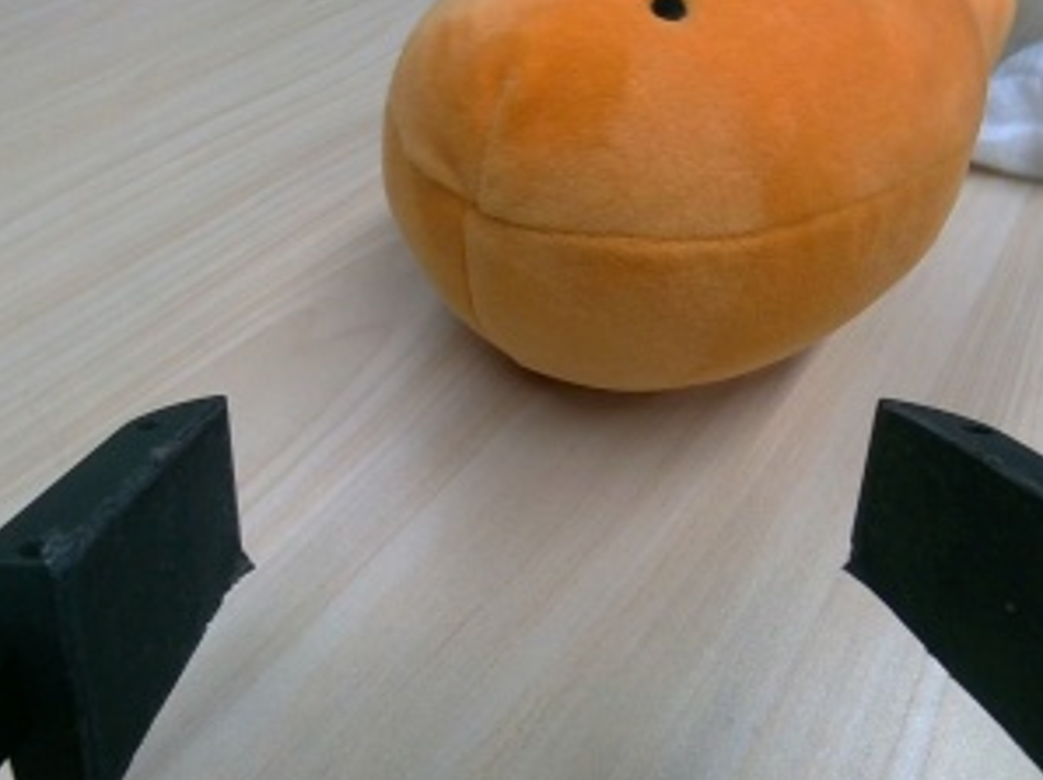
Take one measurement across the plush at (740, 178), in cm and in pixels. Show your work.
Physical size: about 12.5 cm
Endpoints: (386, 178), (964, 178)
Size in pixels = 964 - 386 = 578 px
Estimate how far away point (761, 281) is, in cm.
14.8
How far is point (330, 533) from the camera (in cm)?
17.2
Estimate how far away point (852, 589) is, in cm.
16.2
